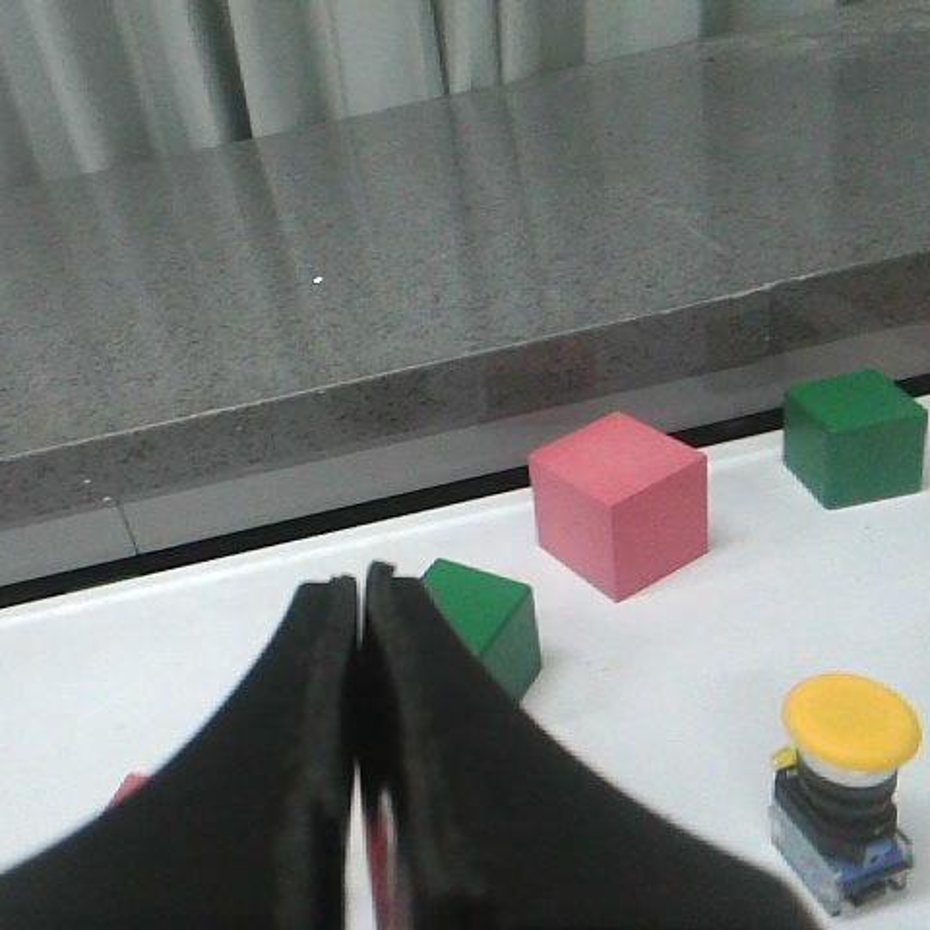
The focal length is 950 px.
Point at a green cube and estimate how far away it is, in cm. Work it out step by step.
Position in the image: (853, 431)
Opposite edges: (843, 374), (869, 501)
Size in the image = √((869 - 843)² + (501 - 374)²) = 130 px
True size ≈ 6.6 cm
Distance = focal length × true size / size in the image = 950 × 6.6 / 130 = 48.2 cm
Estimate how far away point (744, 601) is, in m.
0.443
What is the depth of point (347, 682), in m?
0.095
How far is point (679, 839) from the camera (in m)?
0.060
